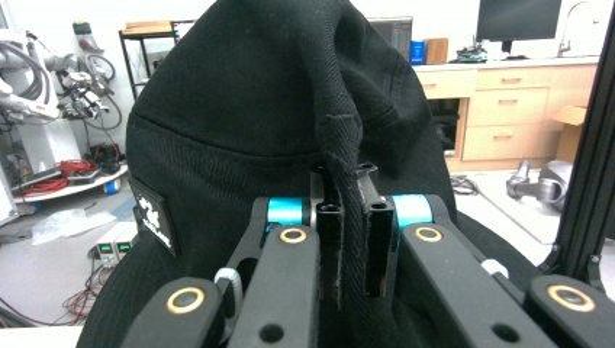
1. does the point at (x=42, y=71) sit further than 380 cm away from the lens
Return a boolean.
false
